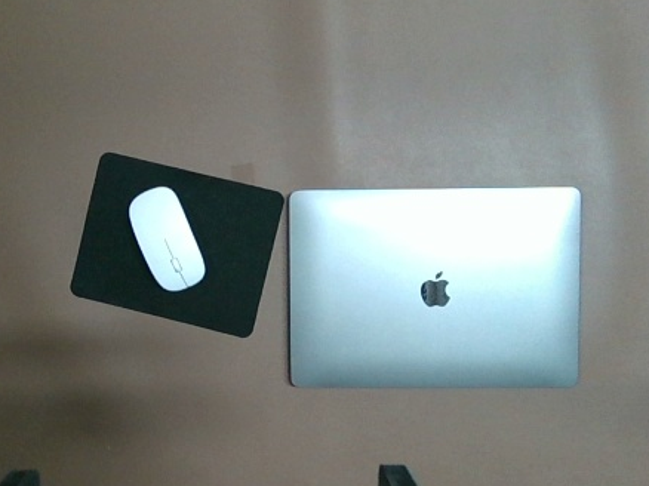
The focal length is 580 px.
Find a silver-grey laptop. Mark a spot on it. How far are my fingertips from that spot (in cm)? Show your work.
Where the fingertips would meet: pixel (213, 479), depth ≈ 16.4 cm
Silver-grey laptop: pixel (424, 286), depth ≈ 60.5 cm
Forward = object depth - fingertip depth = 60.5 - 16.4 = 44.1 cm
Right of the fingertips ≈ 19.5 cm
Down from the fingertips ≈ -3.7 cm
Distance = √(forward² + right² + down²) = √(44.1² + 19.5² + (-3.7)²) = 48.4 cm
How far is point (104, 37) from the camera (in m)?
0.622
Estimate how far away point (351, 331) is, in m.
0.612
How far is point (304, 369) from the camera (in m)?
0.617
